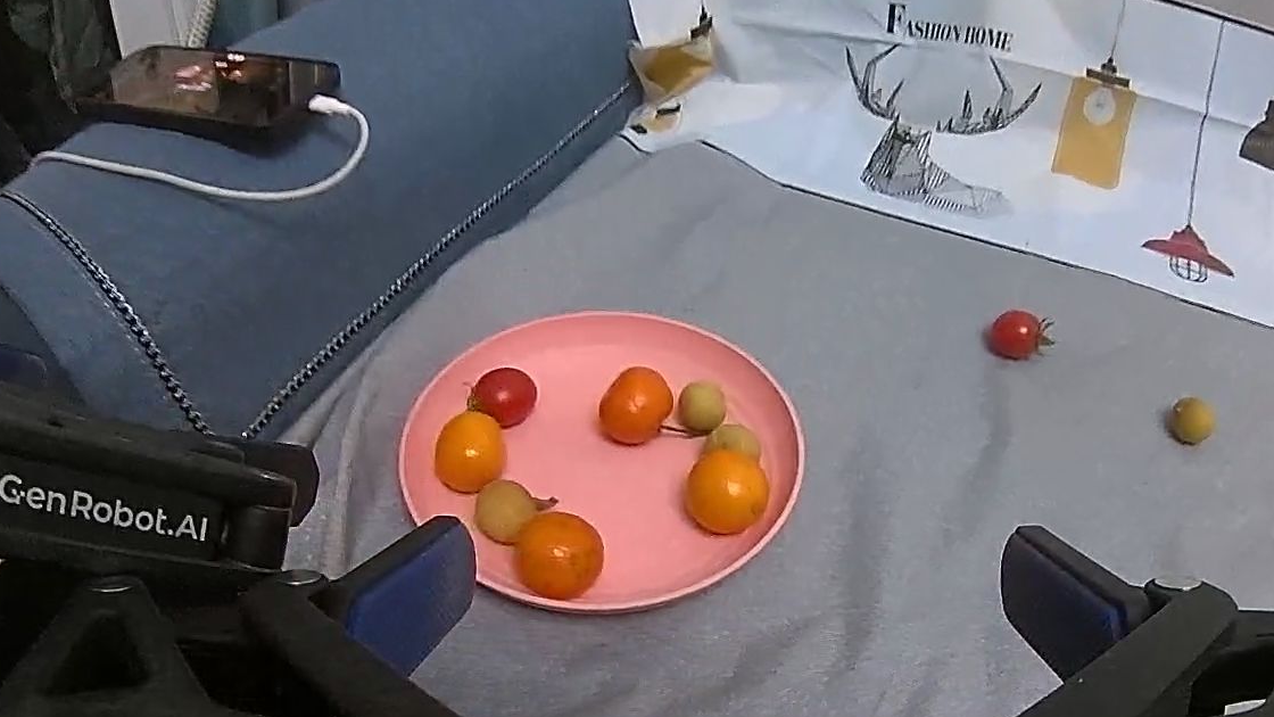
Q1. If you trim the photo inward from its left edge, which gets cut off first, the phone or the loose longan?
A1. the phone

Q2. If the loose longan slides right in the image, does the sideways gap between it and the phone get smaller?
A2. no

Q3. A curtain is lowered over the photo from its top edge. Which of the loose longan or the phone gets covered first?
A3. the phone

